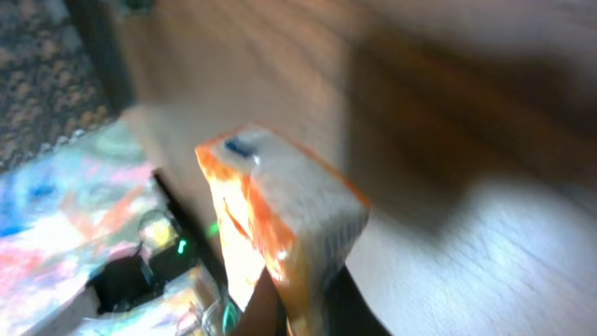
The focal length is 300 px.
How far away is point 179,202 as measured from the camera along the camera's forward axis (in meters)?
0.573

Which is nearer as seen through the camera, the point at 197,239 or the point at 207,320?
the point at 197,239

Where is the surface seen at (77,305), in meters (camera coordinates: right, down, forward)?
(-0.328, 0.209, 0.450)

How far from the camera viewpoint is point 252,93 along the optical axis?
16.2 centimetres

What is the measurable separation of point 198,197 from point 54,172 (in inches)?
29.24

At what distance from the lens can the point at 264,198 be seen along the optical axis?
0.072m

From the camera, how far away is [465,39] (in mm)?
69

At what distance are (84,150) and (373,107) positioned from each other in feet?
3.393

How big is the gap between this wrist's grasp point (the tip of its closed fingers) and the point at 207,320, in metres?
1.654

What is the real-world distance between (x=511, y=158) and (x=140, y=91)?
17.57 inches

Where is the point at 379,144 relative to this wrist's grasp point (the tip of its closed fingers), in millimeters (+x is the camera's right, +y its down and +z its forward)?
(29, -43, 10)

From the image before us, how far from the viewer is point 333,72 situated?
10.7cm

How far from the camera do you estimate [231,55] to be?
162mm

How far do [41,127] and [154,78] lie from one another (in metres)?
0.209

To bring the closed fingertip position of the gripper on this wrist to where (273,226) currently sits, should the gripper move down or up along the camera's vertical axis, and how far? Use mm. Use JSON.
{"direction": "up", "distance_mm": 22}

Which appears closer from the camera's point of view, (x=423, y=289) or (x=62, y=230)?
(x=423, y=289)

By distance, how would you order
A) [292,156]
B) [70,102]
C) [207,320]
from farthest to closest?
[207,320] → [70,102] → [292,156]

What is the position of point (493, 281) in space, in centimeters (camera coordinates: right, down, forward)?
(6.0, 3.5, 9.1)

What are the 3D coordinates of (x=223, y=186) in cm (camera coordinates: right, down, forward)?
(-2.1, 0.6, 8.8)

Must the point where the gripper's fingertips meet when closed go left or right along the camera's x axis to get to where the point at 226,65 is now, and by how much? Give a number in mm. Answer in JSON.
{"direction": "left", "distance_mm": 39}

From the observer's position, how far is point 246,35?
0.464 feet

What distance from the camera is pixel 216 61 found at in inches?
7.08

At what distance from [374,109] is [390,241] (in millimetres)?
56

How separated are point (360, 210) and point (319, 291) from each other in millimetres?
21

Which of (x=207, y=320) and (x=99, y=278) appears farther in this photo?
(x=207, y=320)

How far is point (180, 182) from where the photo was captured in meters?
0.473

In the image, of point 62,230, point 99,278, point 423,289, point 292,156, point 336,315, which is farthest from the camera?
point 62,230
